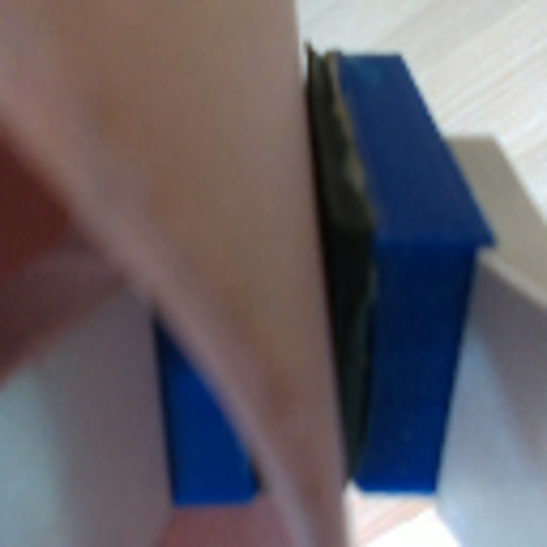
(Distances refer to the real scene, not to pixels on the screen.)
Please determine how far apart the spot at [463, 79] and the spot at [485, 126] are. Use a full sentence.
The actual distance between the spot at [463, 79] and the spot at [485, 126] is close to 14 mm.
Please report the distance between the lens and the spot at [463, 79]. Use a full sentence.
Looking through the camera, the spot at [463, 79] is about 143 mm away.
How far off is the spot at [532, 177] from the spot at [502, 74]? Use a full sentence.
The spot at [532, 177] lies at a distance from the spot at [502, 74] of about 29 mm.
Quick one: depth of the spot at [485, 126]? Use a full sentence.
Judging by eye, the spot at [485, 126] is 151 mm from the camera.
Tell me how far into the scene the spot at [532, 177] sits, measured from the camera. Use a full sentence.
The estimated depth of the spot at [532, 177] from the camera is 160 mm.
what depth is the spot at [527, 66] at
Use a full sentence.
The estimated depth of the spot at [527, 66] from the camera is 145 mm.
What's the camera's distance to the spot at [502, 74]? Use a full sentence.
The range from the camera to the spot at [502, 74] is 145 mm.
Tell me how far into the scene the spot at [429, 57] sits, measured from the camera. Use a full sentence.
In this image, the depth of the spot at [429, 57] is roughly 139 mm.
